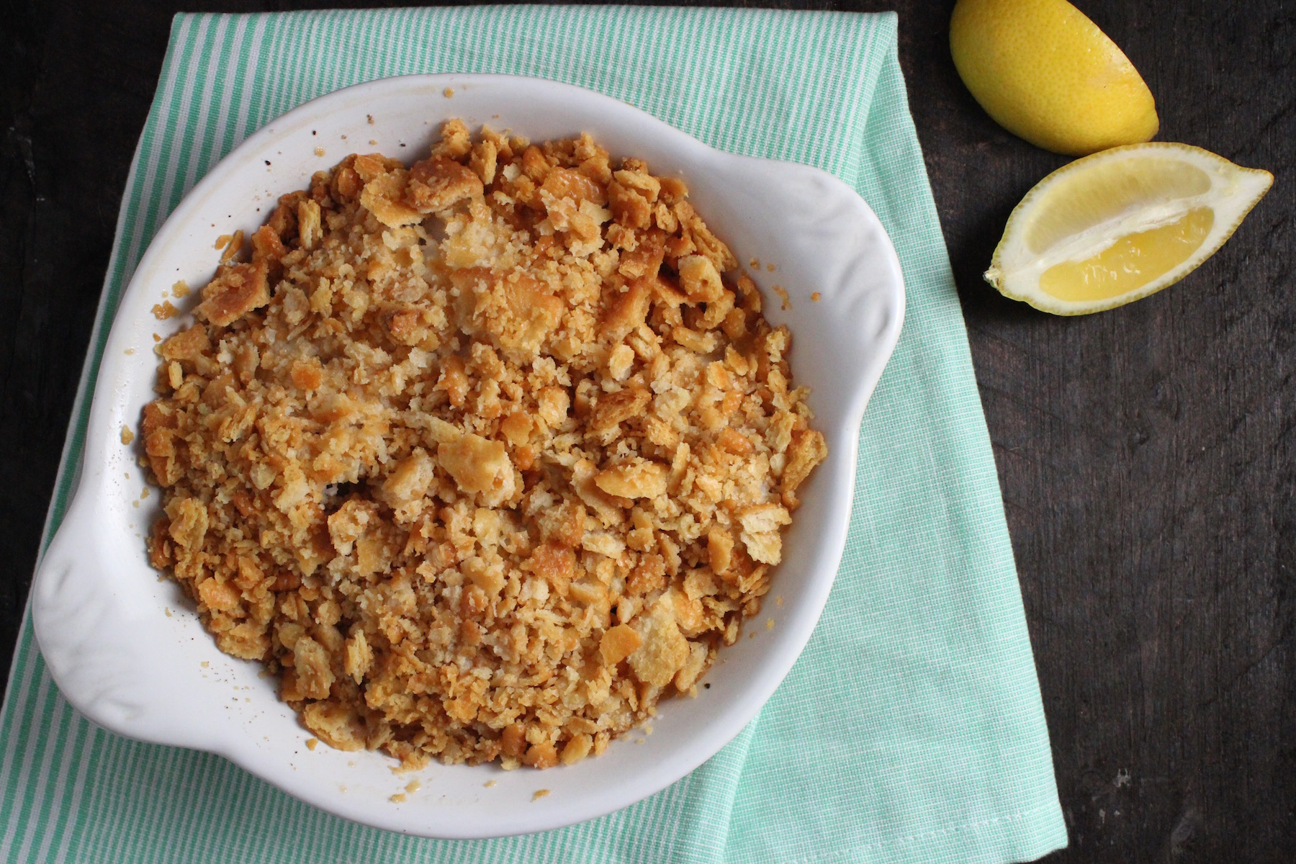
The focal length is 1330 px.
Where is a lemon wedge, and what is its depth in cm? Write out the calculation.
Pixel: (1120, 225)
Edges: (985, 277), (1265, 171)
Apparent span = sqrt((1265 - 985)**2 + (277 - 171)**2) = 299 px
True span ~ 9.4 cm
Depth = focal length * true span / apparent span = 1330 * 9.4 / 299 = 41.8 cm
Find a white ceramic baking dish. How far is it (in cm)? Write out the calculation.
Pixel: (227, 697)
Edges: (58, 684), (875, 225)
Apparent span = sqrt((875 - 58)**2 + (684 - 225)**2) = 937 px
True span ~ 23.9 cm
Depth = focal length * true span / apparent span = 1330 * 23.9 / 937 = 33.9 cm
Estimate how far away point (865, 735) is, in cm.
41.0
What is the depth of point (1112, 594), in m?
0.443
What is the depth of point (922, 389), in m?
0.411
